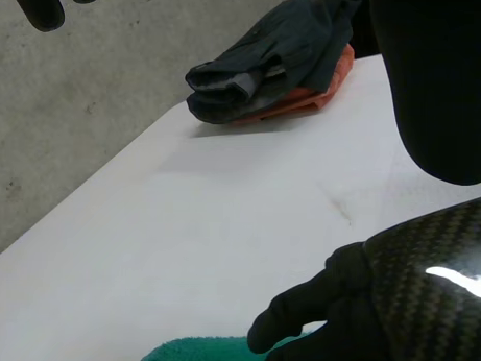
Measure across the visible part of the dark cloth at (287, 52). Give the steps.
Real size ≈ 25.6 cm
Edges: (189, 83), (351, 32)
Size in the image = √((351 - 189)² + (83 - 32)²) = 170 px
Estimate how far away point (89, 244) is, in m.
0.522
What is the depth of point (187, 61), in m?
1.045
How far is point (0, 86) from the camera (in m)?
0.659
